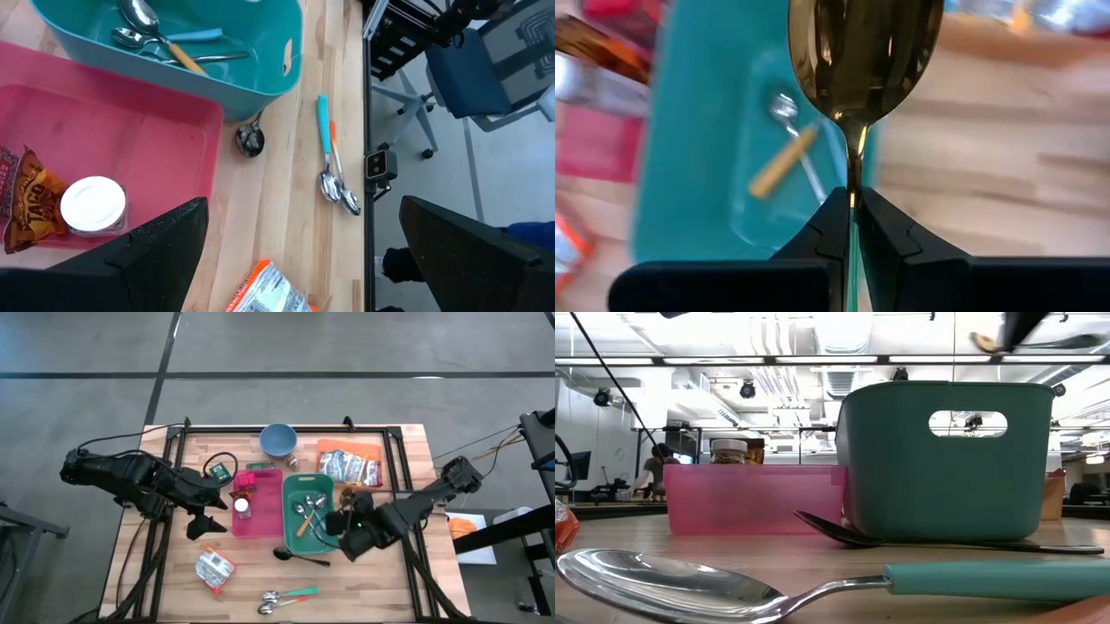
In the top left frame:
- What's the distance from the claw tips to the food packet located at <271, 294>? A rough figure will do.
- About 26 centimetres from the food packet located at <271, 294>.
